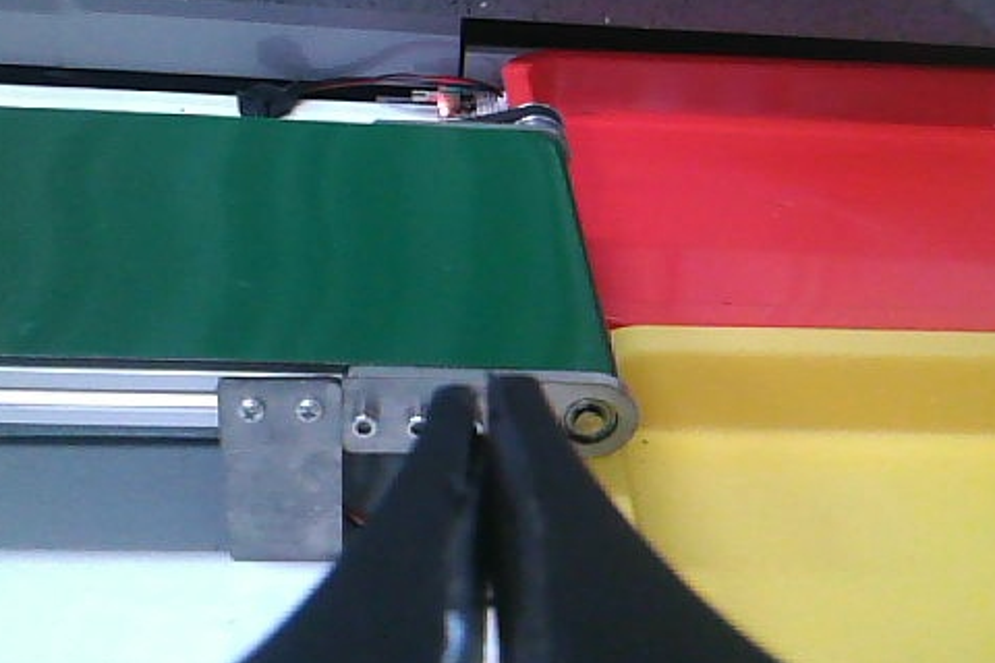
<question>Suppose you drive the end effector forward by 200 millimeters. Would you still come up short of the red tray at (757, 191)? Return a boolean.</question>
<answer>true</answer>
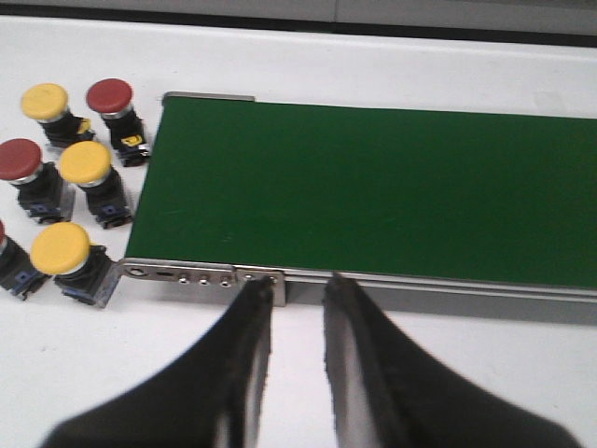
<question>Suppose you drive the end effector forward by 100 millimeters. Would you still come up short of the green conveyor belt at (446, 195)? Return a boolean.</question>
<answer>true</answer>
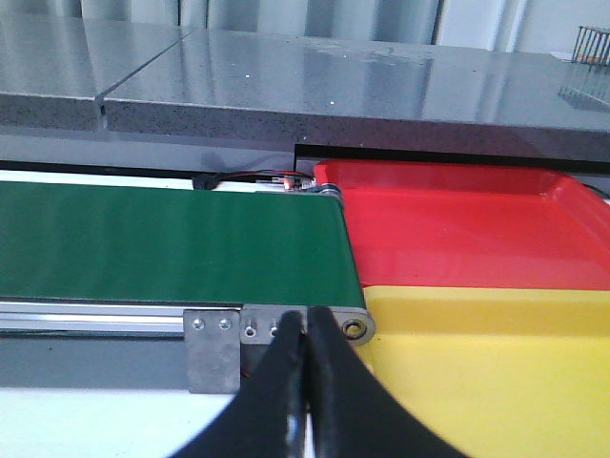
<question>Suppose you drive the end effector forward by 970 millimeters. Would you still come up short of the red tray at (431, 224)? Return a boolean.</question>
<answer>false</answer>
